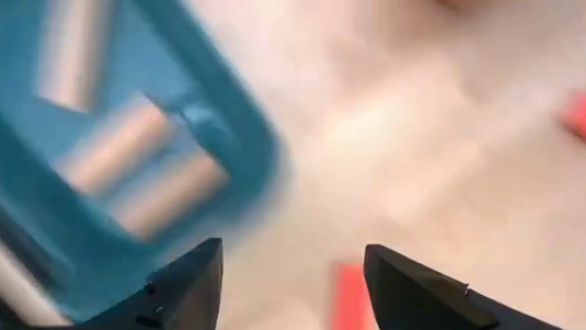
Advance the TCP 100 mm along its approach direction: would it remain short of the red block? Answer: Yes
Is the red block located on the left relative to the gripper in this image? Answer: No
